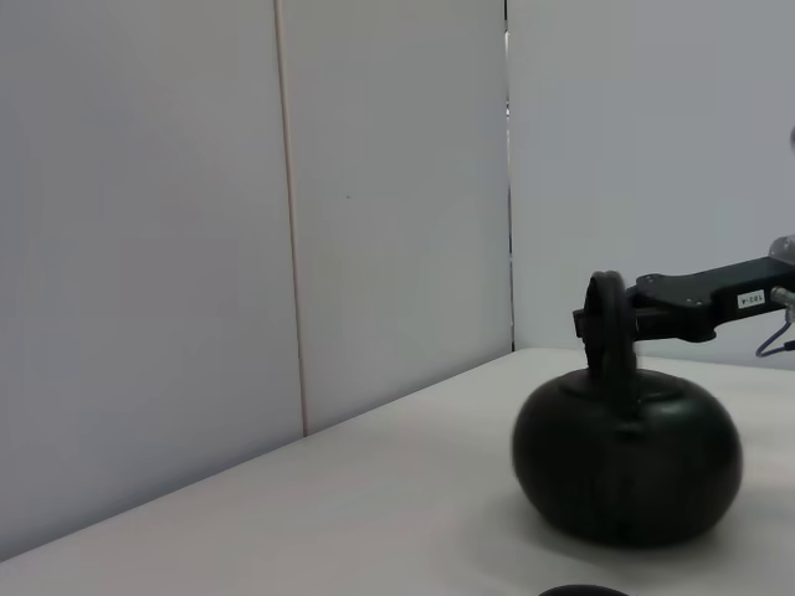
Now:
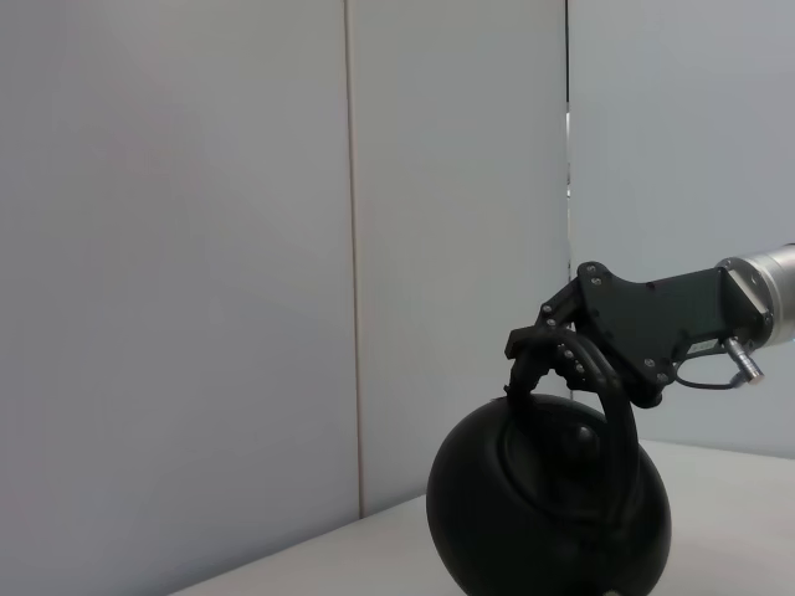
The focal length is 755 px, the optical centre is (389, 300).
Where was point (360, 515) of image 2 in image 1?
[305, 433]
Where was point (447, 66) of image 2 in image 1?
out of view
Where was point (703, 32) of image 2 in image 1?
out of view
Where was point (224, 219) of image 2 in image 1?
[146, 131]
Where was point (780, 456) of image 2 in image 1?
[710, 362]
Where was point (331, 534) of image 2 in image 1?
[275, 453]
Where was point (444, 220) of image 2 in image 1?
[381, 134]
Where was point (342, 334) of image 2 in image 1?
[279, 254]
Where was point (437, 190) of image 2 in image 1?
[374, 103]
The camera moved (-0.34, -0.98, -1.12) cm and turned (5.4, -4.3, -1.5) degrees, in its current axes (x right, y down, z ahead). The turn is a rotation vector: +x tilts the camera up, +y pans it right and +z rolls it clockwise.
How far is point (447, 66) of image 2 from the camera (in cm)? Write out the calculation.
Same point in image 1: out of view, so can't triangulate
Depth ≈ 77.1 cm
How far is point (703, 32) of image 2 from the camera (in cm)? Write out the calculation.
Same point in image 1: out of view, so can't triangulate
Depth ≈ 85.7 cm
